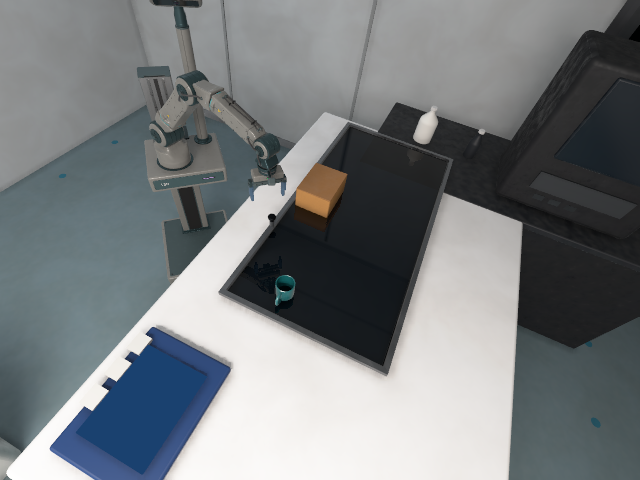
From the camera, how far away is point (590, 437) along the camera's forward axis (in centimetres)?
193.6

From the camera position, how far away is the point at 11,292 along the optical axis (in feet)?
6.761

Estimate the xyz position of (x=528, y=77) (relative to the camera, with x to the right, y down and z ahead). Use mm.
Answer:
(1319, -1028, 2073)

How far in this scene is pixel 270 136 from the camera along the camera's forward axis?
3.524ft

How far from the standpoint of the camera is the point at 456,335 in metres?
1.268

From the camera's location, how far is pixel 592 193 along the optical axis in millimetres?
1578

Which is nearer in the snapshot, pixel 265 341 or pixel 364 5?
pixel 265 341

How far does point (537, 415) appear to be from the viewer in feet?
6.488

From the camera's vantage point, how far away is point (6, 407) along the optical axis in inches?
66.52

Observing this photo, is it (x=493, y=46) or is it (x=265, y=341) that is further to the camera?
(x=493, y=46)

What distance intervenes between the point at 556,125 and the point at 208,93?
1465mm

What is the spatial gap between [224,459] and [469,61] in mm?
2501

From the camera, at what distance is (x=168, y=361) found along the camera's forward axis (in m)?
1.051

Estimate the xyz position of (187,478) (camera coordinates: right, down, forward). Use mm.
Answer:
(-366, 659, 905)

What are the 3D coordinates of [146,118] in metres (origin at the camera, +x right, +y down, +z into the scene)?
(-1.757, -1.230, 3.318)

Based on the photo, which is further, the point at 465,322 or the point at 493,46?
the point at 493,46

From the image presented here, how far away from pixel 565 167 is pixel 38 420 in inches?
114.07

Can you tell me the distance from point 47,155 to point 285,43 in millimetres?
2186

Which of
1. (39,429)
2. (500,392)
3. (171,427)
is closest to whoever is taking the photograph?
(171,427)

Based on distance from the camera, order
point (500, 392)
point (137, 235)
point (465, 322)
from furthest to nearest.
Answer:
point (137, 235) → point (465, 322) → point (500, 392)

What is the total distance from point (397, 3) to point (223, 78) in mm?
1685

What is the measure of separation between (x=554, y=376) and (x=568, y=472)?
538mm

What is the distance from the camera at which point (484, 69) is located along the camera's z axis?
2.141 metres
